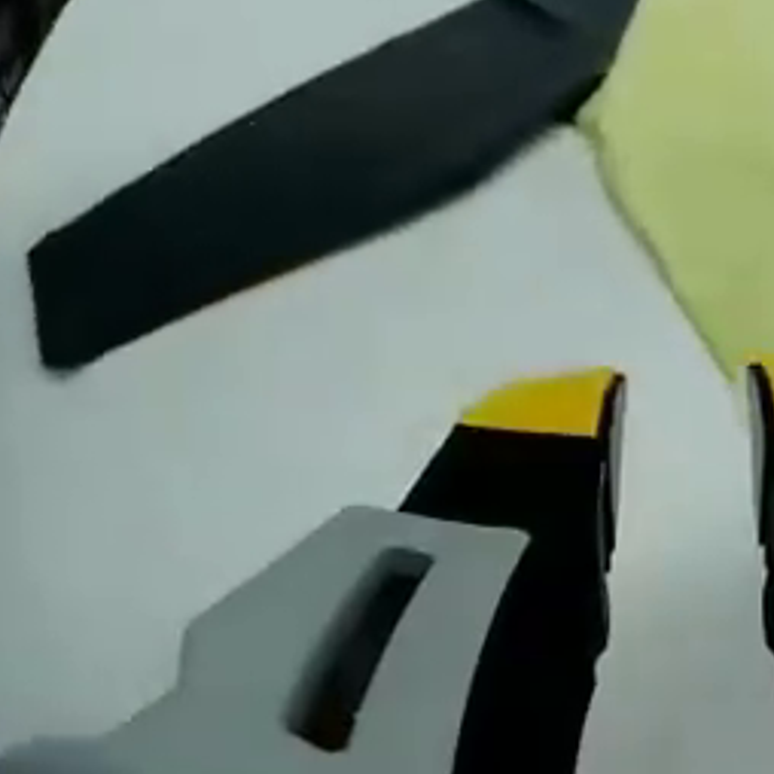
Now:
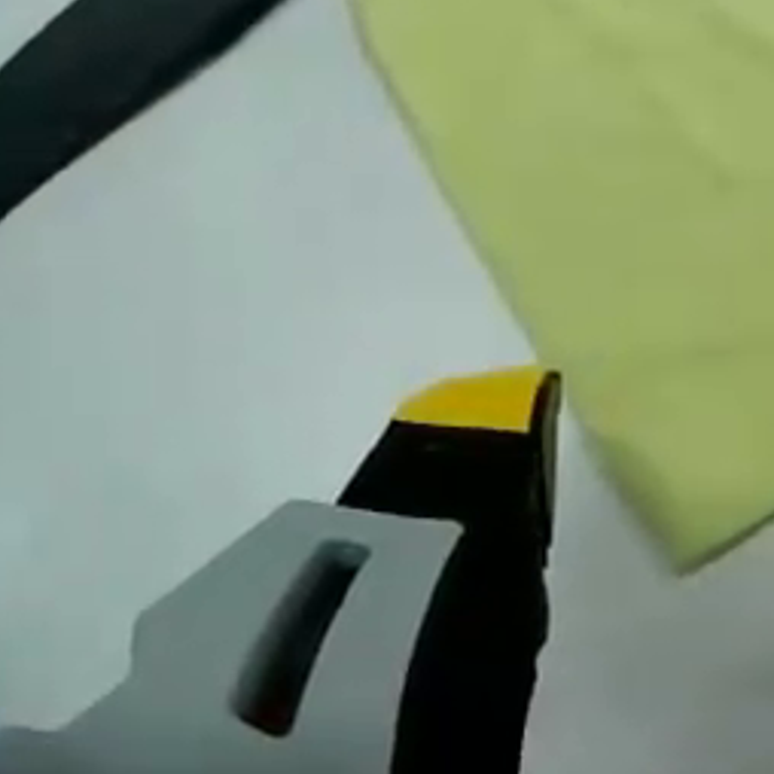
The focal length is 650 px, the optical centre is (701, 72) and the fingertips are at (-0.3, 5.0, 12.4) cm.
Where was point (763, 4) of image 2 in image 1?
out of view
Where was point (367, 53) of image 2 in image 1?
[624, 218]
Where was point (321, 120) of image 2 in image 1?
[584, 276]
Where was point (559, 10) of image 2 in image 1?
out of view
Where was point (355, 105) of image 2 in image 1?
[617, 266]
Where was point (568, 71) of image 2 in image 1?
out of view
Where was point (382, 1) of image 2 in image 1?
[634, 170]
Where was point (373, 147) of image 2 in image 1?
[640, 307]
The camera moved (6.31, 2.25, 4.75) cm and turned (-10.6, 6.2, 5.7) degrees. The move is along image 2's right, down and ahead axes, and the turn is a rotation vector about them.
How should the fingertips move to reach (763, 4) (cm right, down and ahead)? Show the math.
In image 1: out of view, so can't triangulate
Estimated depth: about 24.2 cm
Right of the camera = (x - centre x) * depth / focal length = (763 - 701) * 24.2 / 650 = 2.3 cm
Down from the camera = (y - centre y) * depth / focal length = (4 - 72) * 24.2 / 650 = -2.5 cm
Offset = (right, down, depth) - fingertips = (2.3, -2.5, 24.2) - (-0.3, 5.0, 12.4) = (2.6, -7.5, 11.8) cm
Between the fingers? no
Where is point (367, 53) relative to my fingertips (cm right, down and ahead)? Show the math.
In image 1: (624, 218)
Lens distortion: too large to triangulate
Estimated depth: about 21.2 cm
Right of the camera: about -12.1 cm
Down from the camera: about -0.7 cm
Offset = (right, down, depth) - fingertips = (-12.1, -0.7, 21.2) - (-0.3, 5.0, 12.4) = (-11.8, -5.7, 8.8) cm
Between the fingers? no
